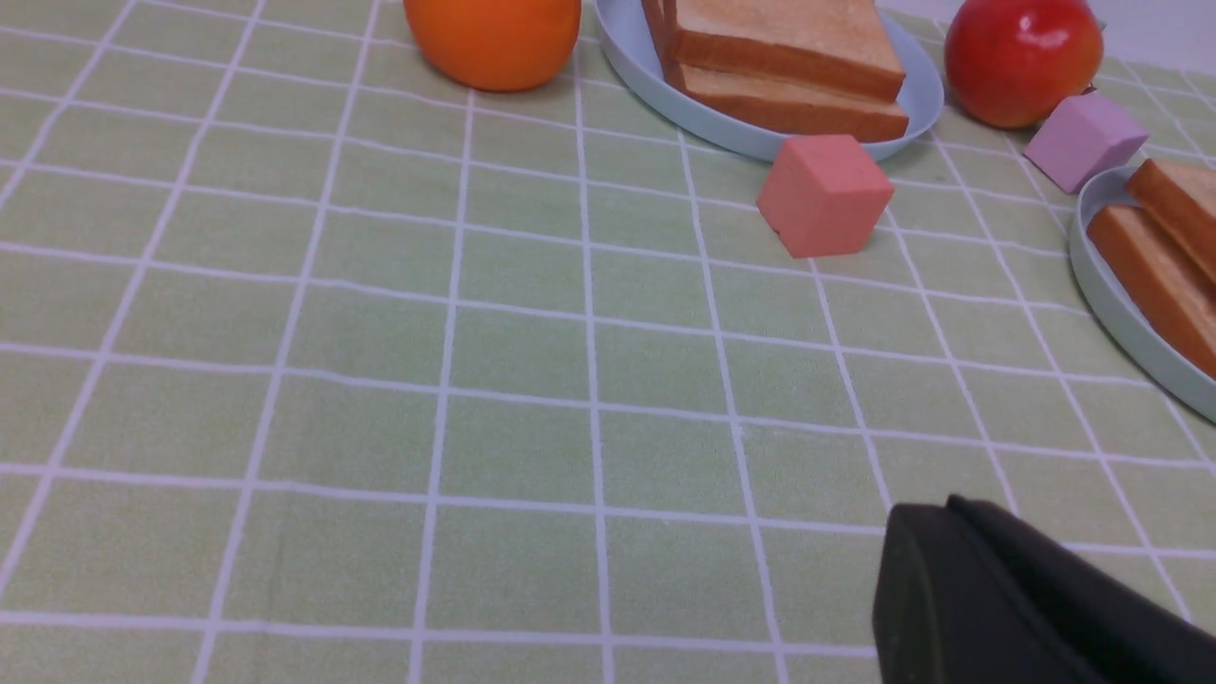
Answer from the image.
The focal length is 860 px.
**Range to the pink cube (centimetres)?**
33.2 centimeters

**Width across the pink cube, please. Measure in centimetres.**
4.8 centimeters

